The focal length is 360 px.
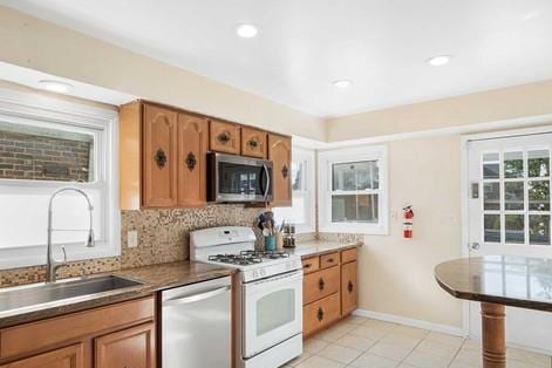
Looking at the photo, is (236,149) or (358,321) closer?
(236,149)

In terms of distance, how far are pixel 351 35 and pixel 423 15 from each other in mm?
426

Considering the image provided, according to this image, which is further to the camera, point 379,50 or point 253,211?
point 253,211

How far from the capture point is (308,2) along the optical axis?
6.35ft

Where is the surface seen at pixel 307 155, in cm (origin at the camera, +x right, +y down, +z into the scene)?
(41, -38, 478)

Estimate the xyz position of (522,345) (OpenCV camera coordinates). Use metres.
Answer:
(2.30, 1.52, 3.41)

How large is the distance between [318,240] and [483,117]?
231 centimetres

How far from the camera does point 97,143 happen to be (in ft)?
8.74

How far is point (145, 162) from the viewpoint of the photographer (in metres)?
2.50

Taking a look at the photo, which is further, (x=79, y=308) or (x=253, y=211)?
(x=253, y=211)

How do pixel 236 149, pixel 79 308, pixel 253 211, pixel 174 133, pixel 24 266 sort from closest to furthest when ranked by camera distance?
pixel 79 308 < pixel 24 266 < pixel 174 133 < pixel 236 149 < pixel 253 211

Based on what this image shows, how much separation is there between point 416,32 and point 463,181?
203 cm

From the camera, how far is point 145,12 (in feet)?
6.53

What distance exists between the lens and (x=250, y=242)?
11.8 feet

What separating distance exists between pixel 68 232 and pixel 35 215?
0.77 feet

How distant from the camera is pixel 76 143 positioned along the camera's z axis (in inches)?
101

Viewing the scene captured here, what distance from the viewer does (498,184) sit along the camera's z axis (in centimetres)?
358

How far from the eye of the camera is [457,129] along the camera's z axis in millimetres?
3652

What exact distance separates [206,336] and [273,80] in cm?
211

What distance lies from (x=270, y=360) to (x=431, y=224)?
7.45ft

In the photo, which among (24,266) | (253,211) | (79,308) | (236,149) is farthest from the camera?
(253,211)

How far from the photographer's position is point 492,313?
143 cm

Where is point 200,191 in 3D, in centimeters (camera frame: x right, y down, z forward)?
(-61, 6, 287)
